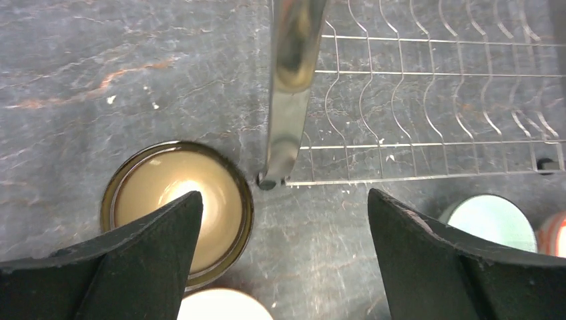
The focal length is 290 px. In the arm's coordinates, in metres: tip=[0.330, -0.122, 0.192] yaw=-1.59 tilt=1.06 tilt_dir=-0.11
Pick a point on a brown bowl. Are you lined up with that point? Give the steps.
Brown bowl: pixel (175, 168)
Where the gripper would land if it went straight down: (260, 204)
Error right in the image ≈ -0.080 m
Error up in the image ≈ 0.030 m
Image right, in the arm's axes = (cos(yaw), sin(yaw)) = (cos(-1.59), sin(-1.59)) = (-0.019, -1.000)
Image up, in the arm's axes = (-sin(yaw), cos(yaw)) = (1.000, -0.019)
Move = error right × image right + error up × image up = -0.080 × (-0.019, -1.000) + 0.030 × (1.000, -0.019) = (0.032, 0.079) m
Goal = tip + move = (0.330, -0.122) + (0.032, 0.079) = (0.362, -0.043) m
Distance to move = √(0.032² + 0.079²) = 0.085 m
Lined up (within 0.02 m)? 0.085 ≥ 0.02, so no
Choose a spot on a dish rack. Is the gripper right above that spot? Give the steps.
Dish rack: pixel (437, 105)
Where the gripper would land if it went straight down: (260, 204)
Error right in the image ≈ 0.230 m
Error up in the image ≈ 0.127 m
Image right, in the arm's axes = (cos(yaw), sin(yaw)) = (cos(-1.59), sin(-1.59)) = (-0.019, -1.000)
Image up, in the arm's axes = (-sin(yaw), cos(yaw)) = (1.000, -0.019)
Move = error right × image right + error up × image up = 0.230 × (-0.019, -1.000) + 0.127 × (1.000, -0.019) = (0.123, -0.232) m
Goal = tip + move = (0.330, -0.122) + (0.123, -0.232) = (0.453, -0.354) m
Distance to move = √(0.123² + (-0.232)²) = 0.263 m
Lined up (within 0.02 m)? 0.263 ≥ 0.02, so no
